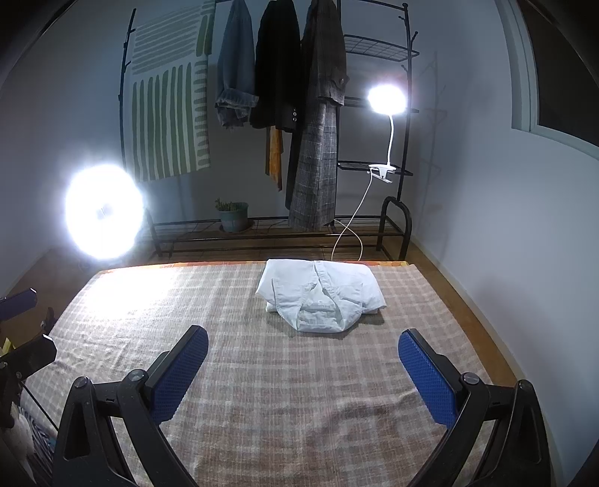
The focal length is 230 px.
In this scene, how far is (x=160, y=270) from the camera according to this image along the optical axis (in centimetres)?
64.8

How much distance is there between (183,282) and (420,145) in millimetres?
1633

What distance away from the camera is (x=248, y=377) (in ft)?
1.209

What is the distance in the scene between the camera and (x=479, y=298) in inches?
36.62

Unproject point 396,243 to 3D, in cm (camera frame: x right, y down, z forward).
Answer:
(66.6, -11.7, 147.6)

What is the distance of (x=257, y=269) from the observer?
66.2cm

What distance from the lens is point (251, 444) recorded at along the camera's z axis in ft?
0.860

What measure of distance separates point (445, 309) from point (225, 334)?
0.562m

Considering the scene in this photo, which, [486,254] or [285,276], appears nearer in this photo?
[285,276]

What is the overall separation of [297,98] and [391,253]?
1.071m

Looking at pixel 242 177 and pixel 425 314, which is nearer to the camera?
pixel 425 314

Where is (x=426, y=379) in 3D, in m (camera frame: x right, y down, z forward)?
(0.057, 0.053, 0.082)

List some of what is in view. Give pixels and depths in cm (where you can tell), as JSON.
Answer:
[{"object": "potted plant", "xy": [234, 215], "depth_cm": 105.2}, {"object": "clothes rack", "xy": [338, 134]}, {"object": "clip lamp", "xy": [386, 101], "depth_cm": 63.0}]

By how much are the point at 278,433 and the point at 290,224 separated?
0.788 m

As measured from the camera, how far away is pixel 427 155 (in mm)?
1253

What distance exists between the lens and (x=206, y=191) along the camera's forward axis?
1414mm

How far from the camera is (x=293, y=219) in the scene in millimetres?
928
